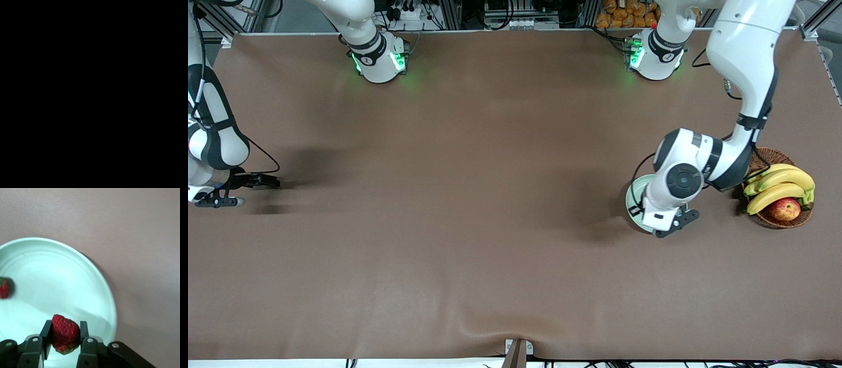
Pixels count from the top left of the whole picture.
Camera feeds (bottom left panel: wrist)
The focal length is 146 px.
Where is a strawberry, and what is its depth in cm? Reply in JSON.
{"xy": [65, 333], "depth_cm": 13.6}
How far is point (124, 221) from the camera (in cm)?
16.9
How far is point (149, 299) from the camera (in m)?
0.181
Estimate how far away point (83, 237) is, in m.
0.181
